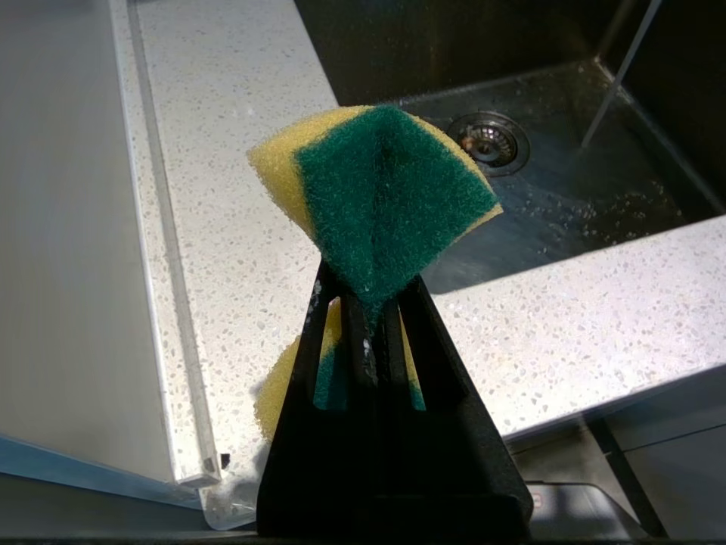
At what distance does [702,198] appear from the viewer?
69.1cm

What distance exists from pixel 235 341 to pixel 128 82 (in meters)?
0.241

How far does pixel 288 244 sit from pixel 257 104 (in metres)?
0.137

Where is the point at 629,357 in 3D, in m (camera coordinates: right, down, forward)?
(0.171, 0.055, 0.331)

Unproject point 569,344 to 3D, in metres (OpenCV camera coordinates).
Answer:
(0.133, 0.047, 0.330)

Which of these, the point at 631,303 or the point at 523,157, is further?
the point at 523,157

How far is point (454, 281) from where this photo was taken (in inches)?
24.01

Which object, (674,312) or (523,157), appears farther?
(523,157)

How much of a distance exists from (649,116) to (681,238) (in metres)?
0.463

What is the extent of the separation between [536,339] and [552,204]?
0.397 meters

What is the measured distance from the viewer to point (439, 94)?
757 mm

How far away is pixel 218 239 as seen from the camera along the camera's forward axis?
0.343 meters

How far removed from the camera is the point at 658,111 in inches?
29.29

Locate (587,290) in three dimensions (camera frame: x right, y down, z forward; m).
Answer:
(0.153, 0.012, 0.350)

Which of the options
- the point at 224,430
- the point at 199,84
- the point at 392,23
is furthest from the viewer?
the point at 392,23

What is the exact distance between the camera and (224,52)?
16.80 inches

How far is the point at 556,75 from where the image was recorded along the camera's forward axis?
786 mm

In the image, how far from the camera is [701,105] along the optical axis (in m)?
0.674

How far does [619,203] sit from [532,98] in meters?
0.207

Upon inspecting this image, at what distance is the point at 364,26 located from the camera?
0.608 m

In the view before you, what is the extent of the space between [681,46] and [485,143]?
0.271m

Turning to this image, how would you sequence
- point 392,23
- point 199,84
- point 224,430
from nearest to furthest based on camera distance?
point 224,430 < point 199,84 < point 392,23

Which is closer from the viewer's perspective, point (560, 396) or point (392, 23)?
point (560, 396)
